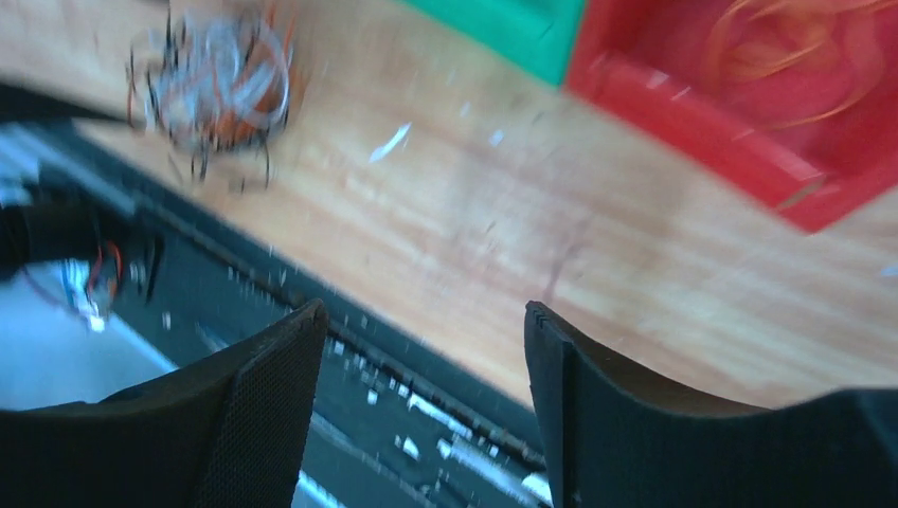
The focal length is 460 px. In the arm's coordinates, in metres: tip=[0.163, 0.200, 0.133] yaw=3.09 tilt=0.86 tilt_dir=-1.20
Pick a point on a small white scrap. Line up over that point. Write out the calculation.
Small white scrap: pixel (381, 152)
Where the gripper would land: (529, 265)
Offset right in the image ~ -0.099 m
Offset up in the image ~ 0.068 m
Image right, in the arm's axes = (cos(yaw), sin(yaw)) = (cos(3.09), sin(3.09)) = (-0.999, 0.052)
Image up, in the arm's axes = (-sin(yaw), cos(yaw)) = (-0.052, -0.999)
Move = offset right * image right + offset up * image up = -0.099 * (-0.999, 0.052) + 0.068 * (-0.052, -0.999) = (0.095, -0.073) m
New position = tip + move = (0.163, 0.200) + (0.095, -0.073) = (0.258, 0.127) m
Length of the move = sqrt(0.095**2 + (-0.073)**2) = 0.120 m
Lined up before the move (within 0.02 m)? 0.120 >= 0.02, so no
